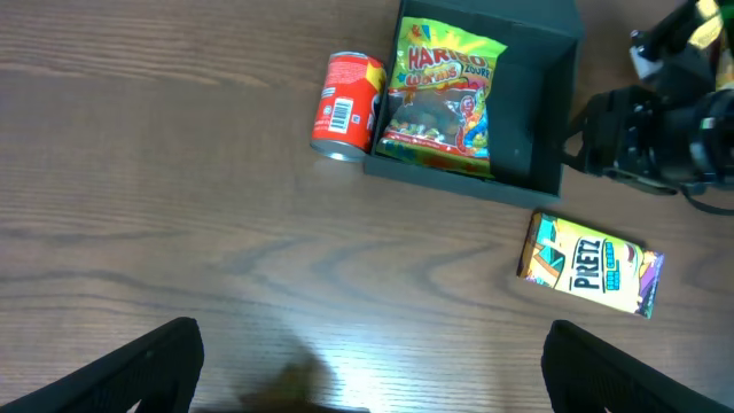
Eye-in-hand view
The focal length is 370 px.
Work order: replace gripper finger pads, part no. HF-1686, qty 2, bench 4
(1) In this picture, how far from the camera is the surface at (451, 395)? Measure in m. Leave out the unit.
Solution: 0.421
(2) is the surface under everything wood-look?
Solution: Yes, it's a brown surface with visible wood grain.
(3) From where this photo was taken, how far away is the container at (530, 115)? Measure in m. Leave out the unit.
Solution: 0.466
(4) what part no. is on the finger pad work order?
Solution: HF-1686
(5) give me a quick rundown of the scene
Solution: A brown wood-grain tabletop has an open dark box with a Haribo candy bag in it, a red can beside the box and a Pretz box lying to the lower right. A black gripper-like mechanism with a cable comes in from the right edge. Two dark fingers show at the bottom corners, and most of the left side of the table is clear.
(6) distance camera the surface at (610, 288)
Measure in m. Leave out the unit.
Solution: 0.409
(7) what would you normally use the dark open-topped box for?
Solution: Holding or storing items
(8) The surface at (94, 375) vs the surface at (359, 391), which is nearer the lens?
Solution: surface at (94, 375)
